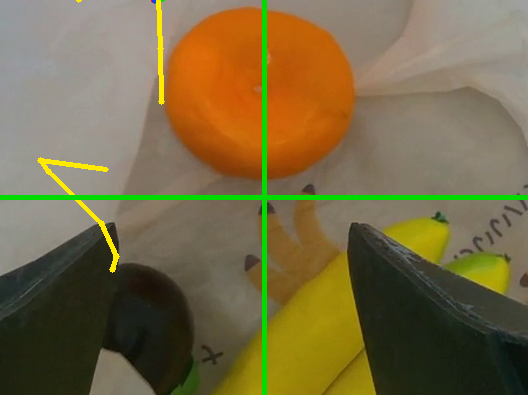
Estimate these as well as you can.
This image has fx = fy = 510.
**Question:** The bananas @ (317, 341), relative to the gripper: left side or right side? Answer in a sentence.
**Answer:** The answer is right.

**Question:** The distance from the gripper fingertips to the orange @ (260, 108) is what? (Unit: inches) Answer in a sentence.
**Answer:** The fingertips are 4.3 inches from the orange @ (260, 108).

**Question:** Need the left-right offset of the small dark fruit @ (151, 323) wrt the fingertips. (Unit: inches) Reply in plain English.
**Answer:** 1.2 inches left to line up with the small dark fruit @ (151, 323).

